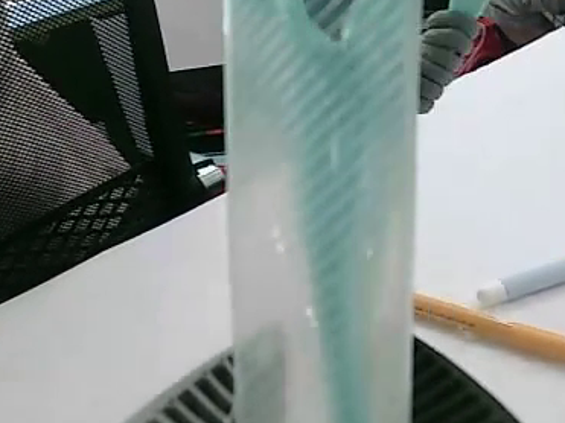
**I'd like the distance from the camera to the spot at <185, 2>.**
2321 mm

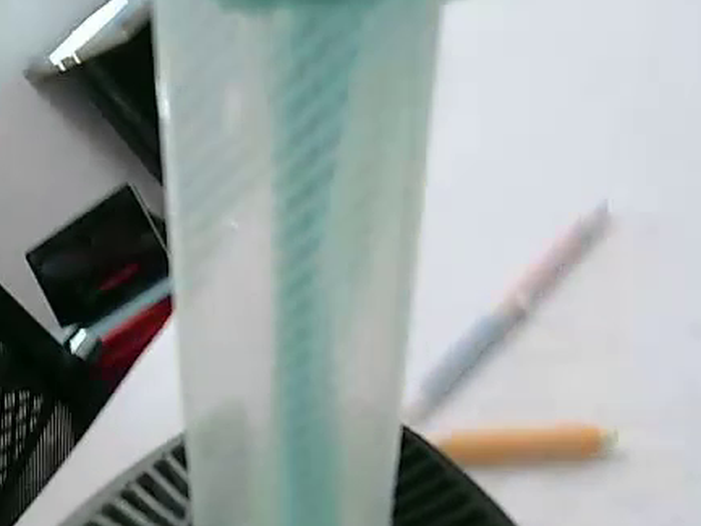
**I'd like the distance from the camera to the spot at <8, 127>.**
2243 mm

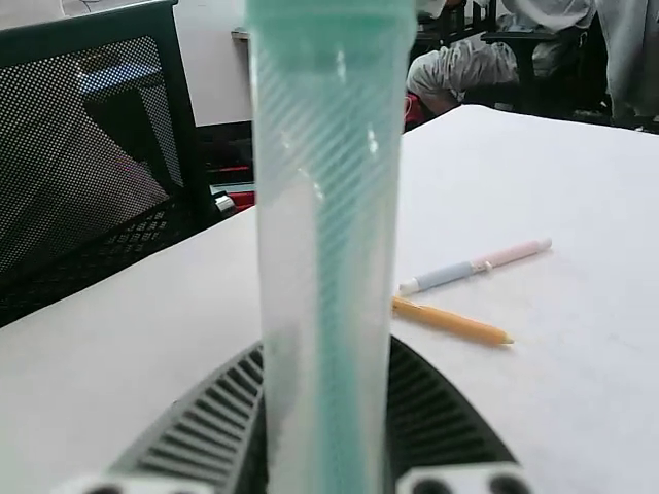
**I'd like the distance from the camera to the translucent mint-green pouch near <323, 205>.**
121 mm

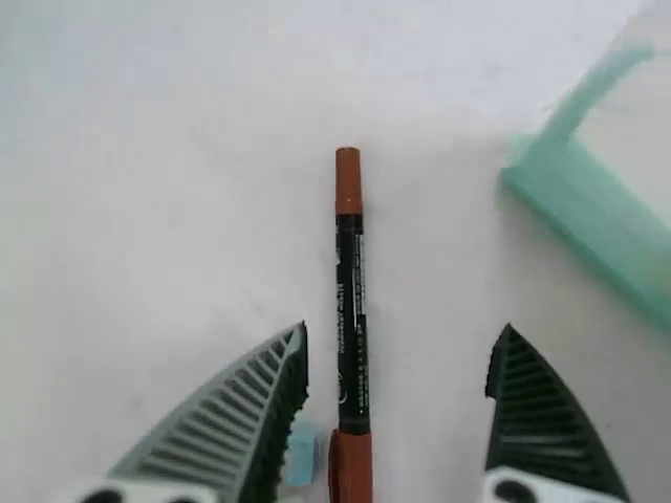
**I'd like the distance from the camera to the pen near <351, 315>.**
173 mm

